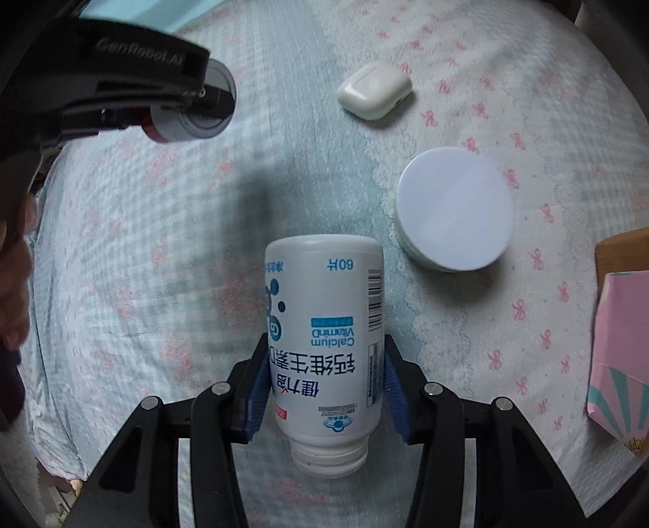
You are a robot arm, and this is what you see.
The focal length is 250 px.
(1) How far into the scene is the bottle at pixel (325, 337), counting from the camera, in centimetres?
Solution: 7.9 cm
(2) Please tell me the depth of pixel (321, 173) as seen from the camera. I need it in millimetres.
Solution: 165 mm
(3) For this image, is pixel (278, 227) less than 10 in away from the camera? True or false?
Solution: True
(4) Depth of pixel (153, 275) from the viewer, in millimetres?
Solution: 198 mm
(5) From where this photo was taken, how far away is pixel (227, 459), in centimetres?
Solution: 4.8 cm
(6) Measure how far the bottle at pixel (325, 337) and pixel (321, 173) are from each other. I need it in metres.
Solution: 0.126 m
